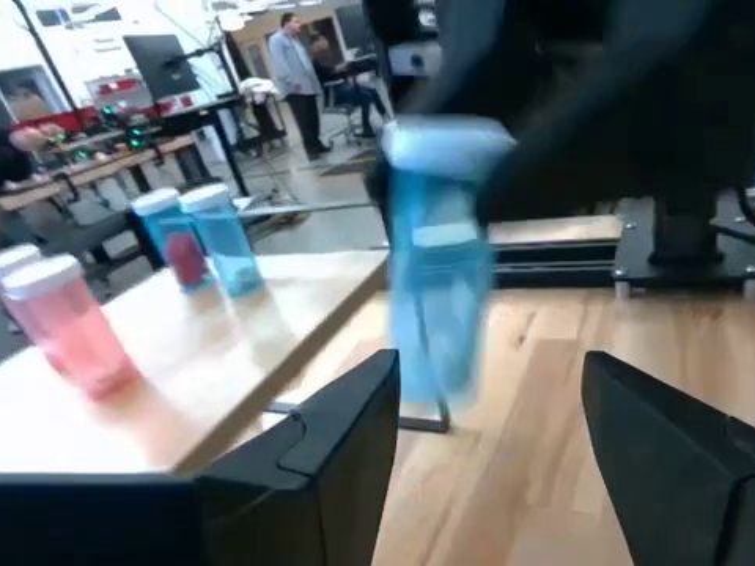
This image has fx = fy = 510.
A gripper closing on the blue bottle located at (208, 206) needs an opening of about 2.2 cm.
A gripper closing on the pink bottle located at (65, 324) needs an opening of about 3.2 cm.
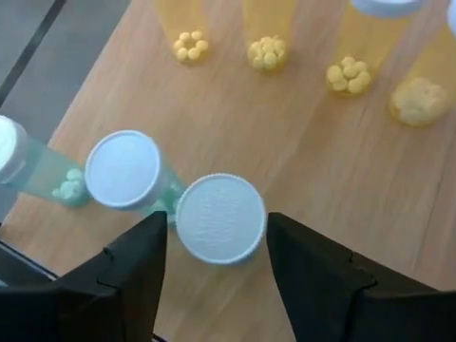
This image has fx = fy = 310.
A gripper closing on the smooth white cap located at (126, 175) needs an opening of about 2.6 cm.
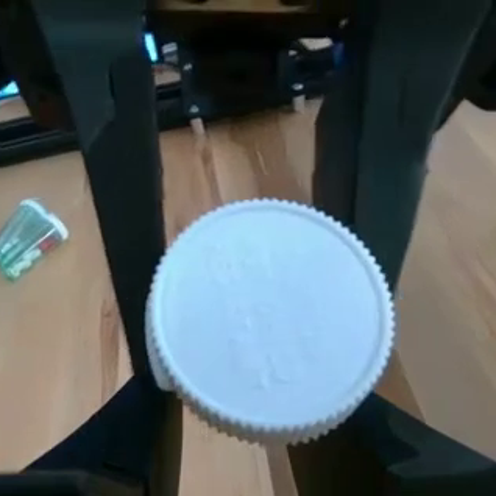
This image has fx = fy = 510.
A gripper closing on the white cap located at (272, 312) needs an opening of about 3.2 cm.
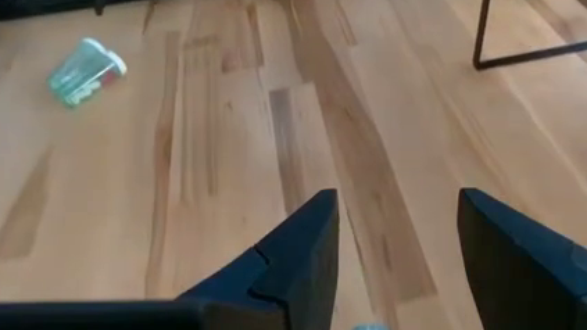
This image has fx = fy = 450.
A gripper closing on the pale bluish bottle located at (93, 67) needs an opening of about 6.5 cm.
